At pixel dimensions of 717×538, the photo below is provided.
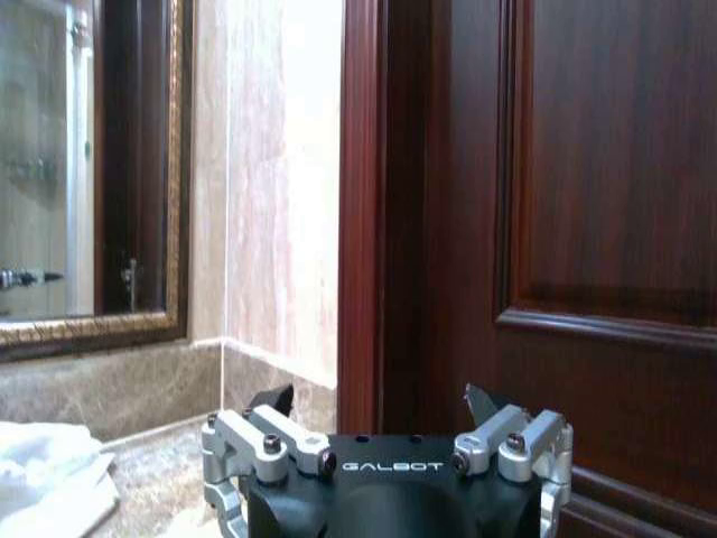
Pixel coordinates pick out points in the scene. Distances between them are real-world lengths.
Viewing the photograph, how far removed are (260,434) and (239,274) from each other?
2.227ft

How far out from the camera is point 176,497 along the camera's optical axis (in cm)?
52.0

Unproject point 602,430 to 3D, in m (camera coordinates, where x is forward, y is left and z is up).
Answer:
(0.411, -0.272, -0.133)

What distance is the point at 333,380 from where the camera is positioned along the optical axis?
1.856 ft

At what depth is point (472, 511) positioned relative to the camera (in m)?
0.12

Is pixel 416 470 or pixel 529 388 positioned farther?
pixel 529 388

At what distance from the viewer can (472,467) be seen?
0.427ft

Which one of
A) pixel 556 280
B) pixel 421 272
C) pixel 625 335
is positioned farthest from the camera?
pixel 421 272

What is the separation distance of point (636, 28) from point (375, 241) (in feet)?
1.12

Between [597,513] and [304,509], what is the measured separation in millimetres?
438

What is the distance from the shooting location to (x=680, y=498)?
367 millimetres

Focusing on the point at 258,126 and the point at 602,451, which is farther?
the point at 258,126

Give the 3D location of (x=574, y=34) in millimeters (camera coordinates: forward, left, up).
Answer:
(433, -253, 215)

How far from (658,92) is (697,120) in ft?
0.14

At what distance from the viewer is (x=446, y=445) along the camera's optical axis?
0.467 ft

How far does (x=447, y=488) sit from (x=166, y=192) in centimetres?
72.4

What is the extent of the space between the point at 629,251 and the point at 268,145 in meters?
0.60

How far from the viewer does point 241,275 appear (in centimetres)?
77.1

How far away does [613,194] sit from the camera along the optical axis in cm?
40.6

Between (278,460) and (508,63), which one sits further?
(508,63)

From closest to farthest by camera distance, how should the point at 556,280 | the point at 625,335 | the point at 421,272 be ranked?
1. the point at 625,335
2. the point at 556,280
3. the point at 421,272

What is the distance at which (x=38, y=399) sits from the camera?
57.6 cm

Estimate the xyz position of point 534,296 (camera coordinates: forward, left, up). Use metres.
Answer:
(0.464, -0.220, -0.021)
